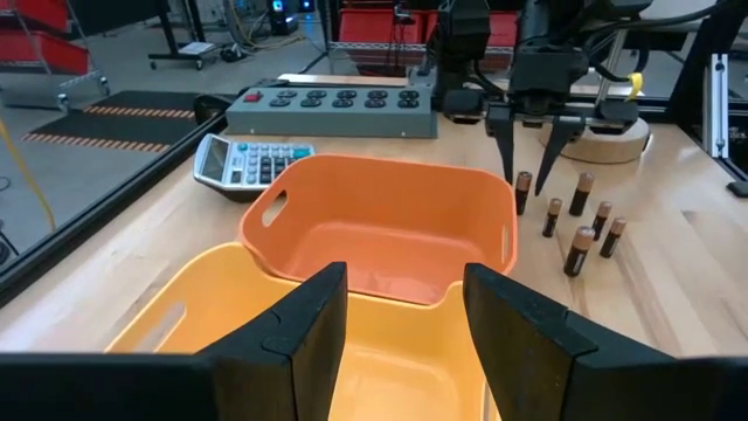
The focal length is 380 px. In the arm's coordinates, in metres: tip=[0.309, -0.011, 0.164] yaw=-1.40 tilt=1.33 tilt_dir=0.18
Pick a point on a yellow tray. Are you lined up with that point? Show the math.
Yellow tray: at (175, 322)
Spot straight below the gripper: below the image
Gap right in the image ≈ -0.153 m
Gap up in the image ≈ 0.094 m
Image right, in the arm's axes = (cos(yaw), sin(yaw)) = (cos(-1.40), sin(-1.40)) = (0.170, -0.985)
Image up, in the arm's axes = (-sin(yaw), cos(yaw)) = (0.985, 0.170)
Move = gap right × image right + gap up × image up = -0.153 × (0.170, -0.985) + 0.094 × (0.985, 0.170) = (0.067, 0.167) m
Target = tip + move = (0.309, -0.011) + (0.067, 0.167) = (0.376, 0.156) m
Distance to move = √(0.067² + 0.167²) = 0.180 m
Lined up (within 0.02 m)? 0.180 ≥ 0.02, so no
